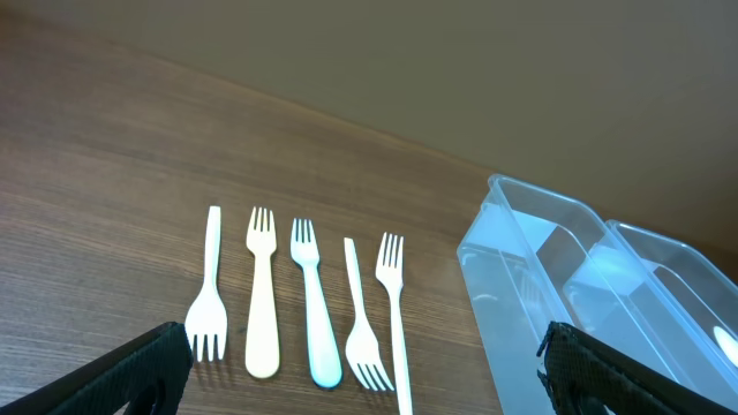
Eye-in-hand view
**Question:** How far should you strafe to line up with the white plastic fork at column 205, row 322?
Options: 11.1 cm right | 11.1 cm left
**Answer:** 11.1 cm left

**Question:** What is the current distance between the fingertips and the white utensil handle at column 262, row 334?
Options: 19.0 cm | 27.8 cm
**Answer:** 19.0 cm

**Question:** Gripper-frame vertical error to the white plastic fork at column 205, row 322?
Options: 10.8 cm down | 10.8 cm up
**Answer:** 10.8 cm down

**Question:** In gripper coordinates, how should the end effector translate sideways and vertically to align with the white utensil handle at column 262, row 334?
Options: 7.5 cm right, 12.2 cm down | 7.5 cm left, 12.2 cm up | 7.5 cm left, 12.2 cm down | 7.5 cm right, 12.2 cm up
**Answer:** 7.5 cm left, 12.2 cm down

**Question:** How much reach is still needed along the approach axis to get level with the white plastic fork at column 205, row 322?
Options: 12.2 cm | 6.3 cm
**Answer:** 12.2 cm

